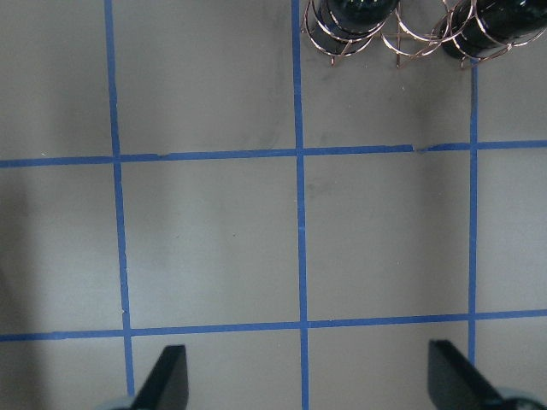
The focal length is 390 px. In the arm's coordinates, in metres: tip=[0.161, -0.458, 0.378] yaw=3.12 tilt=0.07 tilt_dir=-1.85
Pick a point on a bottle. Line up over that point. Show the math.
Bottle: pixel (508, 20)
Where the gripper would land: (280, 239)
Offset right in the picture: about 0.219 m
Offset up in the picture: about 0.230 m
Picture right, in the arm's axes = (cos(yaw), sin(yaw)) = (cos(3.12), sin(3.12)) = (-1.000, 0.022)
Picture up, in the arm's axes = (-sin(yaw), cos(yaw)) = (-0.022, -1.000)
Move = offset right * picture right + offset up * picture up = 0.219 * (-1.000, 0.022) + 0.230 * (-0.022, -1.000) = (-0.224, -0.225) m
Target = tip + move = (0.161, -0.458) + (-0.224, -0.225) = (-0.063, -0.683) m
Length of the move = sqrt((-0.224)^2 + (-0.225)^2) = 0.317 m
Lined up before the move (within 0.02 m)? 0.317 >= 0.02, so no
